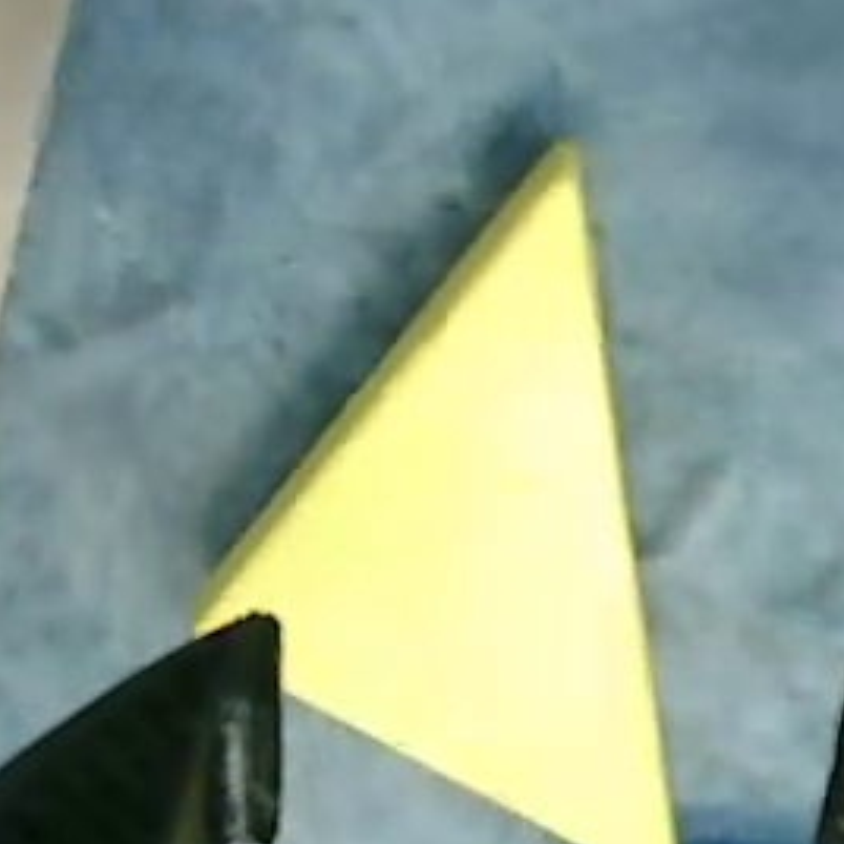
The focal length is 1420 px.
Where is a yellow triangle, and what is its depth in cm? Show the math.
Position in the image: (480, 536)
Edges: (214, 574), (628, 514)
Size in the image = sqrt((628 - 214)**2 + (574 - 514)**2) = 418 px
True size ~ 4.6 cm
Distance = focal length * true size / size in the image = 1420 * 4.6 / 418 = 15.6 cm
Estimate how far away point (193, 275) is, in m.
0.141
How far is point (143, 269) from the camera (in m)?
0.141
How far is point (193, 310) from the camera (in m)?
0.144
